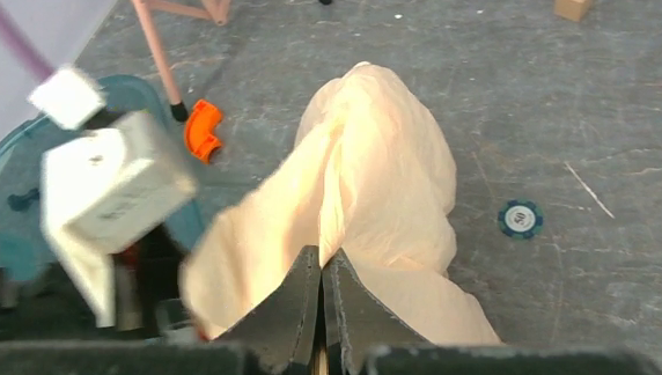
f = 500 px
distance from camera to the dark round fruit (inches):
not visible
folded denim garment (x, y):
no folded denim garment in this image
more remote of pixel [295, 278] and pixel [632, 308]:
pixel [632, 308]
